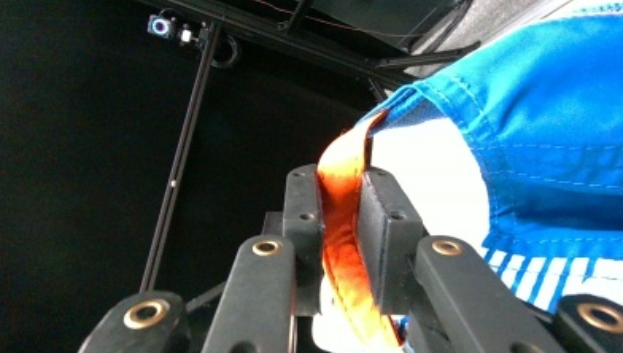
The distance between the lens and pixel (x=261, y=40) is 60 in.
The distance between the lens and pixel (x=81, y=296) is 42 in.
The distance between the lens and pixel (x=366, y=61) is 67 in.
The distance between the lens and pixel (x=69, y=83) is 47 in.
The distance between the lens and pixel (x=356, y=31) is 68 in.
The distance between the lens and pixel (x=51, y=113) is 45 in.
